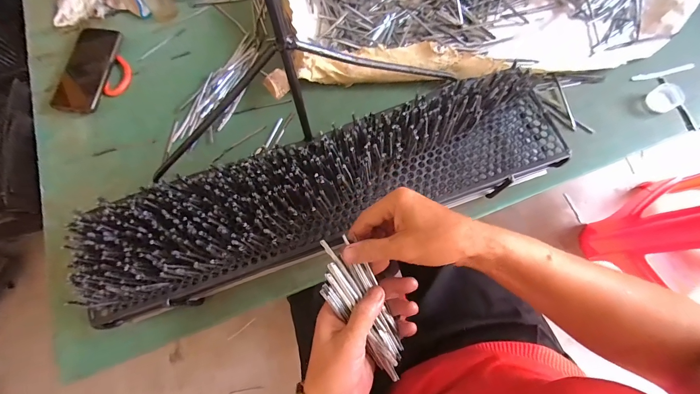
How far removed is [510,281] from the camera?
0.280 metres

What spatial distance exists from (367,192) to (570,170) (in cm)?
34.4

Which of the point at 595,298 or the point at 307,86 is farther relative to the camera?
the point at 307,86

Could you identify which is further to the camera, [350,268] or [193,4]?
[193,4]

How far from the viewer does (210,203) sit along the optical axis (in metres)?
0.341

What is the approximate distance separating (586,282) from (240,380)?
103.4 cm

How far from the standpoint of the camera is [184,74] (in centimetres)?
57.6

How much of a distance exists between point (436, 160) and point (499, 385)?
24.7 cm

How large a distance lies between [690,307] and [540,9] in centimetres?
52.3

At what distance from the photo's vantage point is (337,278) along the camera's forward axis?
295 millimetres

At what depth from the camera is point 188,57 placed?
1.892ft

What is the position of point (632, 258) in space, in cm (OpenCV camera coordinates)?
(81.6, 17.8, 88.8)

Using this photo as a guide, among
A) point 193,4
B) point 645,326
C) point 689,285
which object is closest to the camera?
point 645,326

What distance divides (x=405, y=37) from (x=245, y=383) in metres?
1.055

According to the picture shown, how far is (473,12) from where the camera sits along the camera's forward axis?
548 millimetres

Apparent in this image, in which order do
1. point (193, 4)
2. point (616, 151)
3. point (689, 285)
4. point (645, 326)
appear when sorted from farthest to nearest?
point (689, 285) > point (193, 4) > point (616, 151) > point (645, 326)

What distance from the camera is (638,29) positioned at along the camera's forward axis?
0.530m

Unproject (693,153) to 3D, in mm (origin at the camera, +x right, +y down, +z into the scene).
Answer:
(1084, -137, 971)

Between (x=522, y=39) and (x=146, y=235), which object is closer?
(x=146, y=235)

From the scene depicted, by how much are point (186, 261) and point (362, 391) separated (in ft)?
0.726

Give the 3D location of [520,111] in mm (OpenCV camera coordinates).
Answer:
(224, -113, 406)

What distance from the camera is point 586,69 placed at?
51.2 centimetres

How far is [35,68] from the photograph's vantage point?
558 mm
